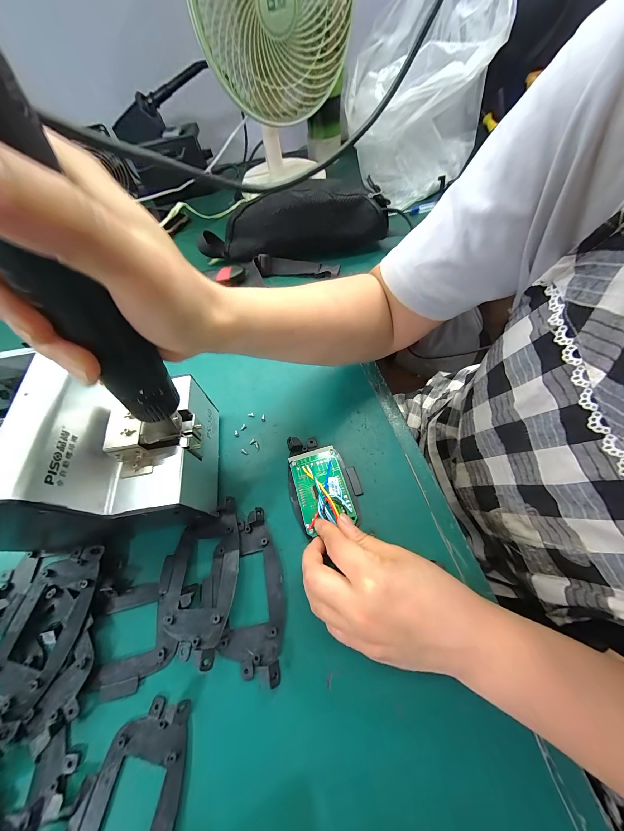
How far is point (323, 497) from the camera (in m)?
0.26
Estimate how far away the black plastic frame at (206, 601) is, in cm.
23.6
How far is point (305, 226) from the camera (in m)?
0.41
